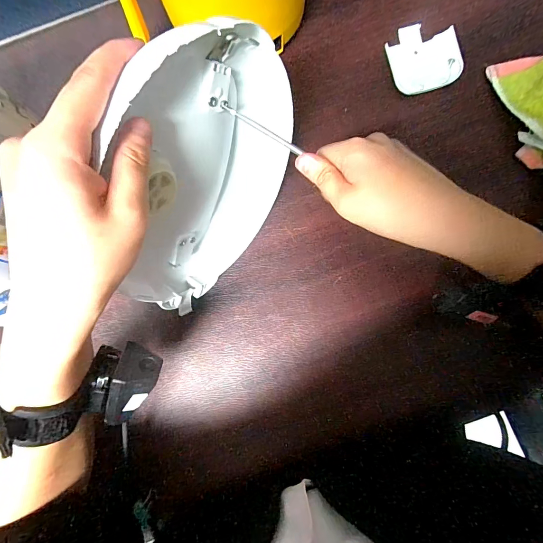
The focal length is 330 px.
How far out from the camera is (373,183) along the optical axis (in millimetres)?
233

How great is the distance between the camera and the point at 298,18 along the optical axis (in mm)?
381

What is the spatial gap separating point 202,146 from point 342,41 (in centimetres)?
26.2

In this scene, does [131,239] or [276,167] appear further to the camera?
[276,167]

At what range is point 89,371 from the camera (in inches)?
8.88

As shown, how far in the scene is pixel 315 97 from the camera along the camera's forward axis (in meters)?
0.38

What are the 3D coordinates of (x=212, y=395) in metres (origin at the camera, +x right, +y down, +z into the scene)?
(-0.062, 0.130, 0.341)

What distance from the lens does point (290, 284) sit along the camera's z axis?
35.1 centimetres

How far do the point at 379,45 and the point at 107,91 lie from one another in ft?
1.16

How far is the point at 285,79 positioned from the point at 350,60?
0.17 meters

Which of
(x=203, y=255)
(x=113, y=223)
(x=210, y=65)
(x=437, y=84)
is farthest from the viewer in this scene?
(x=437, y=84)

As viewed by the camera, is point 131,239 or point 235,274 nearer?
point 131,239

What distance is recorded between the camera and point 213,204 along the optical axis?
0.32m

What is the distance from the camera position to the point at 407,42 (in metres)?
0.38

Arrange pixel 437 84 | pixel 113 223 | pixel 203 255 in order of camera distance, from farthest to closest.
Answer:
pixel 437 84
pixel 203 255
pixel 113 223

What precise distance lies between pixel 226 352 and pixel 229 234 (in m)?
0.12

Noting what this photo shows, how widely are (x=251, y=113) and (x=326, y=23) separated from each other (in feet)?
0.70

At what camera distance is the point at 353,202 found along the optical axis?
23.7 cm

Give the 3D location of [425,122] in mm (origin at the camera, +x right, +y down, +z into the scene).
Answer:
(178, -172, 376)

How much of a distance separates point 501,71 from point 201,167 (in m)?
0.37

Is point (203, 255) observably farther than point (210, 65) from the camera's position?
Yes

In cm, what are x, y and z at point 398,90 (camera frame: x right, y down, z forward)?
(14.7, -20.8, 37.5)

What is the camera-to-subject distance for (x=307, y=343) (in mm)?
339
